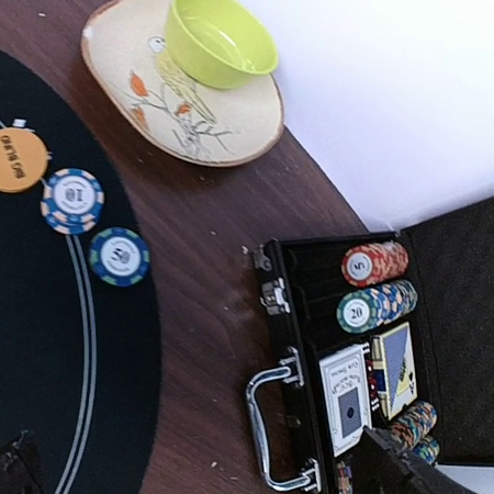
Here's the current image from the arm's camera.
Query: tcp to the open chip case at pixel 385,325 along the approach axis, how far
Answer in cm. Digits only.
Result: 23.0
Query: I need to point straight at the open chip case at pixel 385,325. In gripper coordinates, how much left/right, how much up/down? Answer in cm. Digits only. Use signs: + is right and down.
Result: [19.5, 11.4]
